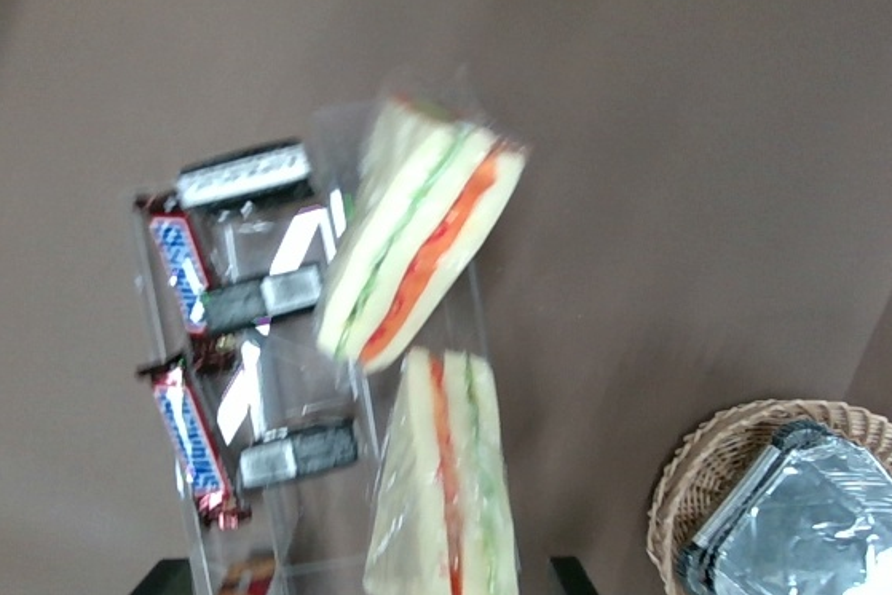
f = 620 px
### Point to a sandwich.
(423, 233)

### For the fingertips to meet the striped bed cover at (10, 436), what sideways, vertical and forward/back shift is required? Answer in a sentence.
I don't see any striped bed cover in this image.

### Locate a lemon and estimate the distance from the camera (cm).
The camera can't see the lemon from here.

